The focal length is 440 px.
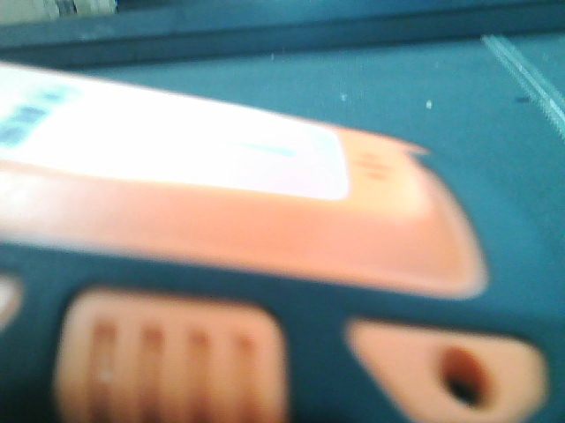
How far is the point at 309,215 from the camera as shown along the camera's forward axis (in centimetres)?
6.3

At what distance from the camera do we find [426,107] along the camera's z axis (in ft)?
1.479

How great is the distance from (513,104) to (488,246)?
0.429 m

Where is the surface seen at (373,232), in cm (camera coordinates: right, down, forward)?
(1.3, 0.5, 6.2)

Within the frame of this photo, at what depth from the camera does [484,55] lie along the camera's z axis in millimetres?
548

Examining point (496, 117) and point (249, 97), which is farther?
point (249, 97)

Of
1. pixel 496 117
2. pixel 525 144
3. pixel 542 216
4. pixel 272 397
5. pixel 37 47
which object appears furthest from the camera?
pixel 37 47

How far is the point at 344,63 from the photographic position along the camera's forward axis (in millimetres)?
586

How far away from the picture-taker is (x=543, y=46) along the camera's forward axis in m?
0.553

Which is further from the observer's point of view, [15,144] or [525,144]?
[525,144]

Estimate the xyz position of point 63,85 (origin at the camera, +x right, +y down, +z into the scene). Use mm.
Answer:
(-39, -20, 81)

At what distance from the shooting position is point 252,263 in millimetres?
54

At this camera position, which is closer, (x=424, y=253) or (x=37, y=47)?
(x=424, y=253)

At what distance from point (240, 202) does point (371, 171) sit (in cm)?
2.6

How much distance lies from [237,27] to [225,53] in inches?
1.72

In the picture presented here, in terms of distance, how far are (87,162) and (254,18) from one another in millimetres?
628

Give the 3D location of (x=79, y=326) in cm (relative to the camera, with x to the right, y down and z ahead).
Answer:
(-2.2, 1.4, 4.8)

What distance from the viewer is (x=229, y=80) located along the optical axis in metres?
0.586

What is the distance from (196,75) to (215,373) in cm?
61.5

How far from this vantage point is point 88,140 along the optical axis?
2.68 inches

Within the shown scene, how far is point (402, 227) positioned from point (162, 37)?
689 millimetres

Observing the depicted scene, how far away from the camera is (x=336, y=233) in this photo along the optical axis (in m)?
0.061

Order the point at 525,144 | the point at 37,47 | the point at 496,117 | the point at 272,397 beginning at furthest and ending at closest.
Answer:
the point at 37,47, the point at 496,117, the point at 525,144, the point at 272,397
